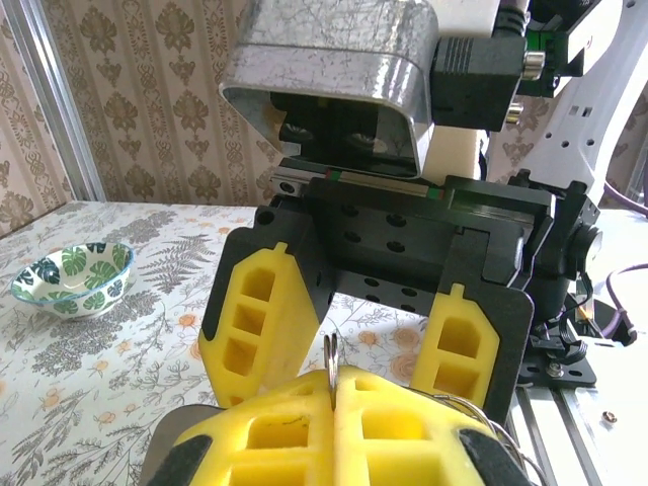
camera proximity point (23,270) vs point (234,376) ... point (234,376)
point (431,29) camera range (mm) ... 72
point (245,398) z-depth (mm) ... 119
camera-to-point (443,247) distance (mm) ... 130
point (255,247) observed depth (mm) ... 132
